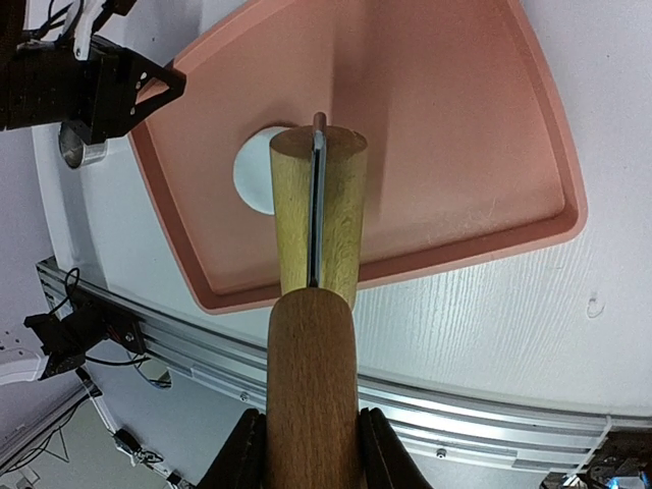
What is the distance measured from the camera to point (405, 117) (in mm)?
230

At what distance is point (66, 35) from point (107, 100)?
6.8cm

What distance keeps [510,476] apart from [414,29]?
17.72 inches

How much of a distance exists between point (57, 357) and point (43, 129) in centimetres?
35.2

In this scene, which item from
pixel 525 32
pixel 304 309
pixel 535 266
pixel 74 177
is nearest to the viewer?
pixel 304 309

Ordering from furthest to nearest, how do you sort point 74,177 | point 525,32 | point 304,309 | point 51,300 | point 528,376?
1. point 51,300
2. point 74,177
3. point 528,376
4. point 525,32
5. point 304,309

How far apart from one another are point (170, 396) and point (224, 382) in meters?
0.170

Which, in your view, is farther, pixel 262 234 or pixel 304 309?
pixel 262 234

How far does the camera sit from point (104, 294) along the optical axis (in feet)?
1.571

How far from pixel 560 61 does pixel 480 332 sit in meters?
0.224

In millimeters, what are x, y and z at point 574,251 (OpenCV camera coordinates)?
(195, 4, 220)

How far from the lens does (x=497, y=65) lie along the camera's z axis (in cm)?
19.1

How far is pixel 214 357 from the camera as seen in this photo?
1.338ft

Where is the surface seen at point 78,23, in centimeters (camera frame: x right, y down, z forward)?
(-16.6, -15.4, 17.0)

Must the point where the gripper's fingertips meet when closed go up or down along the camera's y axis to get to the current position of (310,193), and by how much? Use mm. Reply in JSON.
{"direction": "up", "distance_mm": 71}

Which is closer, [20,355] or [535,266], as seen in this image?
[535,266]

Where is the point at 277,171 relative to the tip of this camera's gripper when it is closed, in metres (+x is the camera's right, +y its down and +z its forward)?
(-0.020, -0.083, 0.052)

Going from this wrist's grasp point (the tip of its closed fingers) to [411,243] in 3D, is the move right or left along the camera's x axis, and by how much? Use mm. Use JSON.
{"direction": "right", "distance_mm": 68}

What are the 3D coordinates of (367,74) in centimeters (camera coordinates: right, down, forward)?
(3.5, -12.1, 22.8)

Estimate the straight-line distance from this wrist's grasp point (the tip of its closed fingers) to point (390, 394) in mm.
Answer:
259

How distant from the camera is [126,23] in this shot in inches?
11.41

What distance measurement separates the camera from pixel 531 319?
0.826 ft

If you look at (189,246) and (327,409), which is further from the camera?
(189,246)

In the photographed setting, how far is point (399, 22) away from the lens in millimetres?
205

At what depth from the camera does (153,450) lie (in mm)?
668

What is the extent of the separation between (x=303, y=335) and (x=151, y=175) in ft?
0.983

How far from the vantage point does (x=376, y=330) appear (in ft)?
1.032
